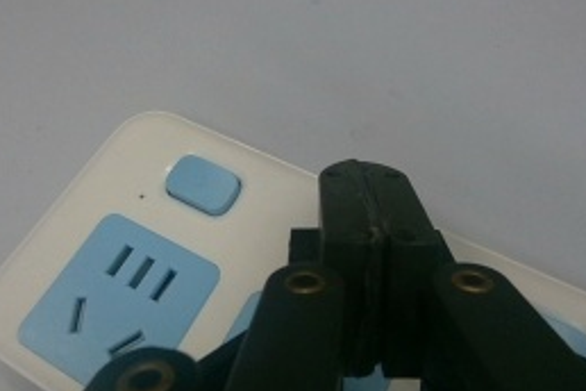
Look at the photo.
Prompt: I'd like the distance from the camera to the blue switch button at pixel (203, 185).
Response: Looks like 120 millimeters.

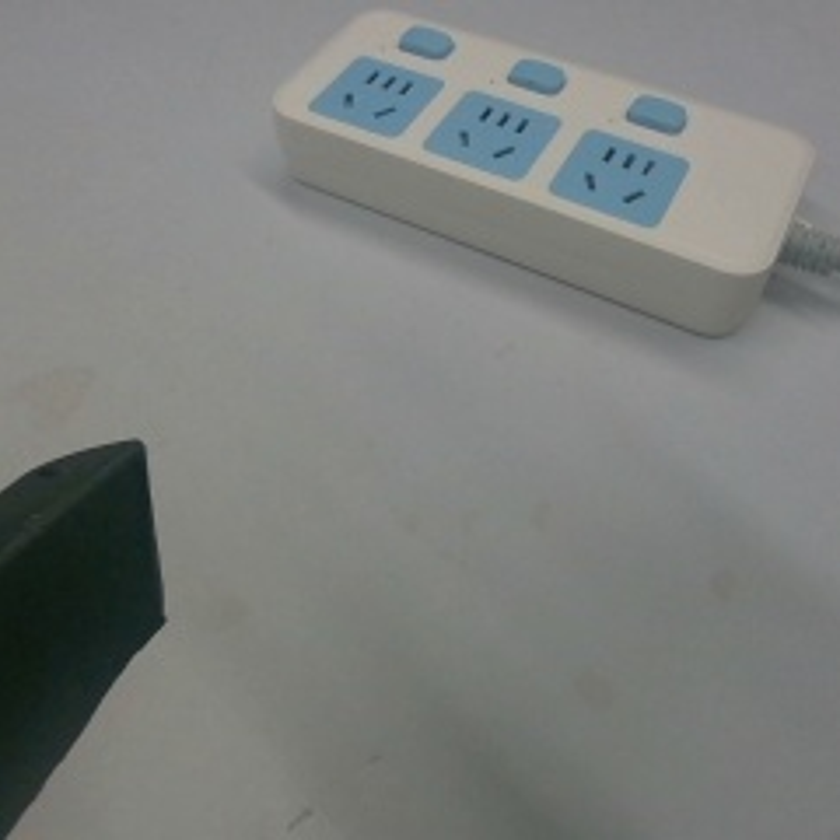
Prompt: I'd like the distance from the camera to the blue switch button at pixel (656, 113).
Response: Looks like 239 millimeters.

